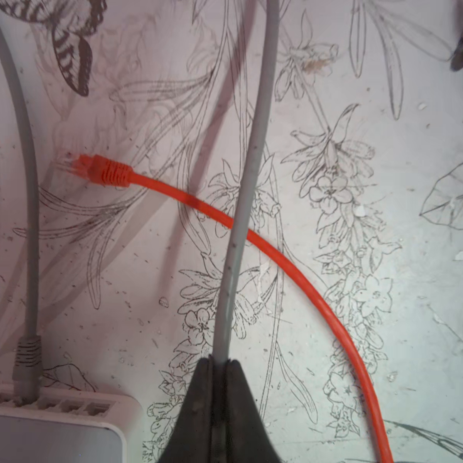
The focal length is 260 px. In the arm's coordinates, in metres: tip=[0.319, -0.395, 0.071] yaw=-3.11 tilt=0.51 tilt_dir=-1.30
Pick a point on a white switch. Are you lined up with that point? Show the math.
White switch: at (38, 431)
Spot straight below the gripper: (228, 323)
Offset right in the picture: about -0.103 m
Offset up in the picture: about -0.052 m
Picture right, in the arm's axes = (cos(yaw), sin(yaw)) = (cos(-3.11), sin(-3.11)) = (-1.000, -0.032)
Picture up, in the arm's axes = (-sin(yaw), cos(yaw)) = (0.032, -1.000)
Move = offset right * picture right + offset up * picture up = -0.103 * (-1.000, -0.032) + (-0.052) * (0.032, -1.000) = (0.101, 0.055) m
New position = tip + move = (0.319, -0.395) + (0.101, 0.055) = (0.420, -0.340) m
Length of the move = sqrt(0.101^2 + 0.055^2) = 0.115 m
Lined up (within 0.02 m)? 0.115 >= 0.02, so no
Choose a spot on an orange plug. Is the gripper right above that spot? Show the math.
Orange plug: at (102, 172)
Spot straight below the gripper: (228, 323)
Offset right in the picture: about -0.070 m
Offset up in the picture: about 0.080 m
Picture right, in the arm's axes = (cos(yaw), sin(yaw)) = (cos(-3.11), sin(-3.11)) = (-1.000, -0.032)
Picture up, in the arm's axes = (-sin(yaw), cos(yaw)) = (0.032, -1.000)
Move = offset right * picture right + offset up * picture up = -0.070 * (-1.000, -0.032) + 0.080 * (0.032, -1.000) = (0.073, -0.078) m
New position = tip + move = (0.319, -0.395) + (0.073, -0.078) = (0.392, -0.473) m
Length of the move = sqrt(0.073^2 + (-0.078)^2) = 0.107 m
Lined up (within 0.02 m)? 0.107 >= 0.02, so no
